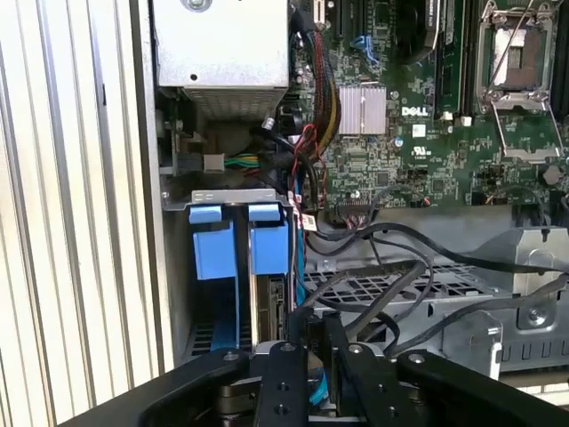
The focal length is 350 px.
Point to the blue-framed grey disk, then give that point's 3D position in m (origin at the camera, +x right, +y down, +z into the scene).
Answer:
[269,250], at (-0.008, 0.018, 0.194)

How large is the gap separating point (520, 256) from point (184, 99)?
0.28 meters

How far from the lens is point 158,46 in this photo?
162mm

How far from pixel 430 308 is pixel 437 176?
13.7cm

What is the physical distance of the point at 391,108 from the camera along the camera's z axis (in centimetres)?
33.0

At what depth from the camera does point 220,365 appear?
3.91 inches

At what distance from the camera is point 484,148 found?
0.35 meters

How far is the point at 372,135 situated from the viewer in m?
0.33

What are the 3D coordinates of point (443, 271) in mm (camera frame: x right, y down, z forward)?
(153, 52, 337)

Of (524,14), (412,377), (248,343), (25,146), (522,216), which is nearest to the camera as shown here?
(412,377)

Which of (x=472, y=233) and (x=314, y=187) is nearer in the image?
(x=314, y=187)

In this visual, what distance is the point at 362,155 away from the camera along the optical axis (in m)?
0.33

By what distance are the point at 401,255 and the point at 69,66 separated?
355 millimetres

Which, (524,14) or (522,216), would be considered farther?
(522,216)

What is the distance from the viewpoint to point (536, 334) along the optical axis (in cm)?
29.6

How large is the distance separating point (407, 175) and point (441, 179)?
3.7 centimetres

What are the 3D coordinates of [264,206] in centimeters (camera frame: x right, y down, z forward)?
(-1.1, -0.6, 19.1)

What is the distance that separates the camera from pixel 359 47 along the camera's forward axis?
31.2 centimetres
